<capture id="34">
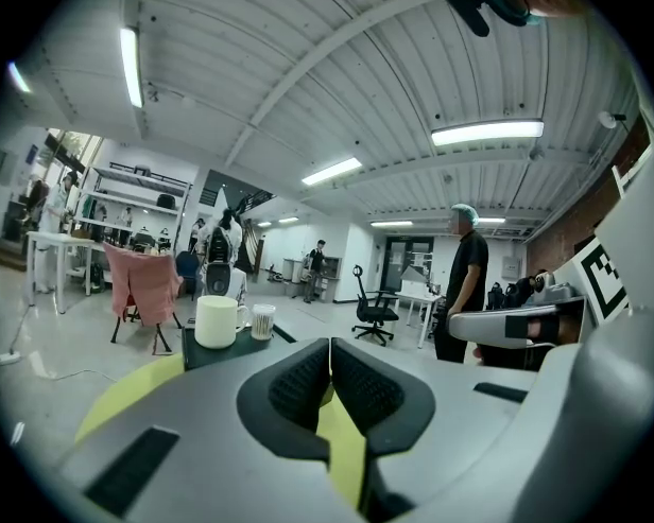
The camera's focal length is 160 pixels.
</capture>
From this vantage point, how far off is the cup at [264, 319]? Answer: 0.37 meters
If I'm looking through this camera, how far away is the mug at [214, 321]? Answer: 0.27 meters
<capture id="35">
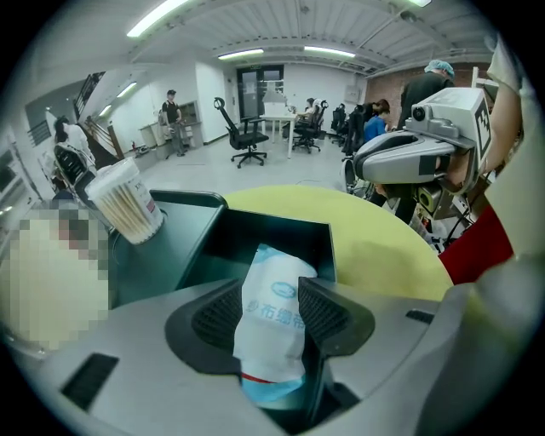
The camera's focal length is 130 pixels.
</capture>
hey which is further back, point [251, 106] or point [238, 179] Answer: point [251, 106]
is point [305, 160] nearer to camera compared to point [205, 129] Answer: yep
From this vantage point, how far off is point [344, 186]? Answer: 1.60 meters
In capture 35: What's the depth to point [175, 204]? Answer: 0.15 meters
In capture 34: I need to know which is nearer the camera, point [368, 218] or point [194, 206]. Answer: point [194, 206]
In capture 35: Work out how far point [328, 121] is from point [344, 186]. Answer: 5.15 meters
